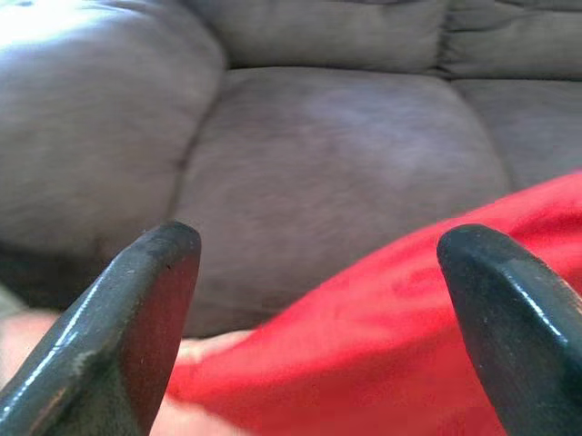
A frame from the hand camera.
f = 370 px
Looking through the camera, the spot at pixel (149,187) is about 41 centimetres away.
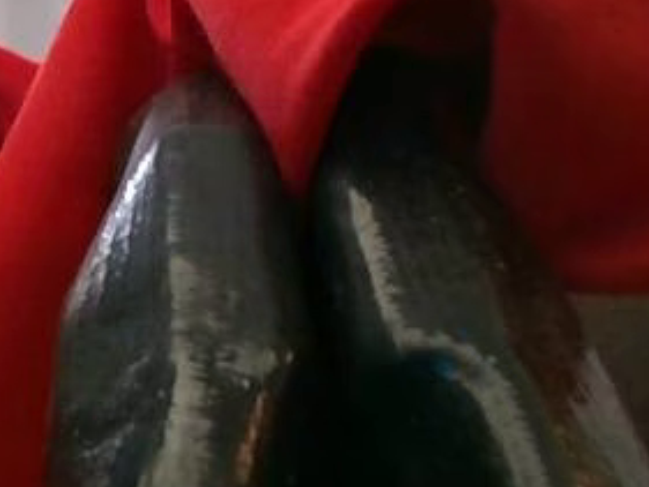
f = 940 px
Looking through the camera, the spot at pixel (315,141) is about 6 centimetres away.
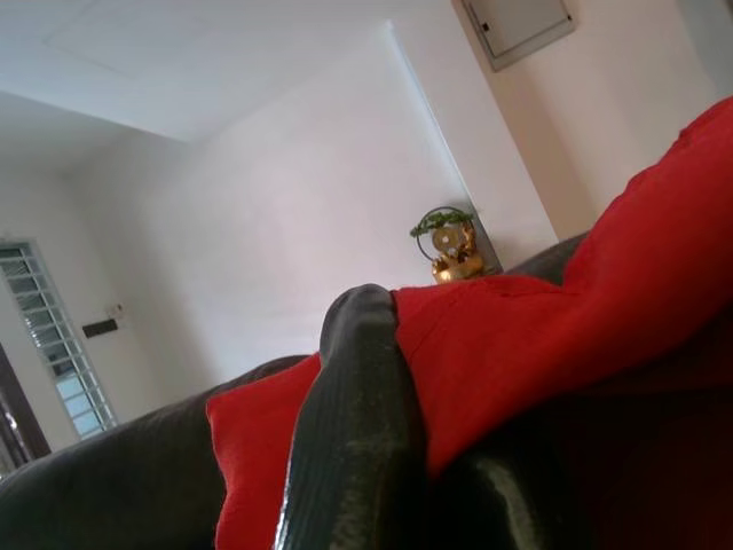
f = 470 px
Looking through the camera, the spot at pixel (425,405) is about 6 centimetres away.
